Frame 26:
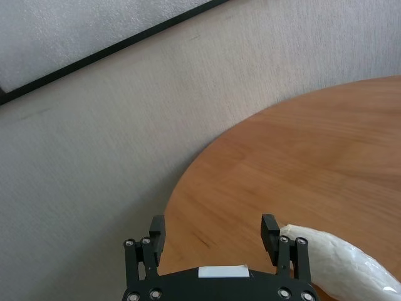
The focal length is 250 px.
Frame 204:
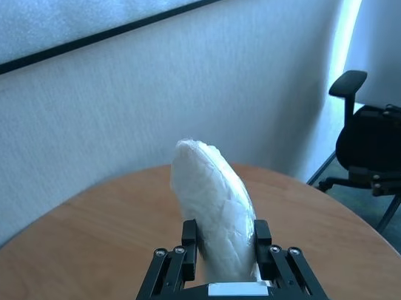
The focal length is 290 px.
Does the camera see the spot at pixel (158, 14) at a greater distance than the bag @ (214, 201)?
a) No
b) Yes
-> b)
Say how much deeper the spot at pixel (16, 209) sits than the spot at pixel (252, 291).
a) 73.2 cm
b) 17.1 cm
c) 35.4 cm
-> c)
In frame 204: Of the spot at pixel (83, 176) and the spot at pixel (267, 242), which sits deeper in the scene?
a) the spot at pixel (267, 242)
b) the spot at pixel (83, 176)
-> b)
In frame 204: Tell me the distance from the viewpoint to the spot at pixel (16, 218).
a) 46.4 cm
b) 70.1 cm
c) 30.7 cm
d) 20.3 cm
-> a)
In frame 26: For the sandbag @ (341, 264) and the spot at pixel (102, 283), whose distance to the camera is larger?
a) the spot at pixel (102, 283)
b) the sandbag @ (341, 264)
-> a)
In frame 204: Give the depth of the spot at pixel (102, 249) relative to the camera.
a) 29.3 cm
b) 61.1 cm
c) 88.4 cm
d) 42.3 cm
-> d)
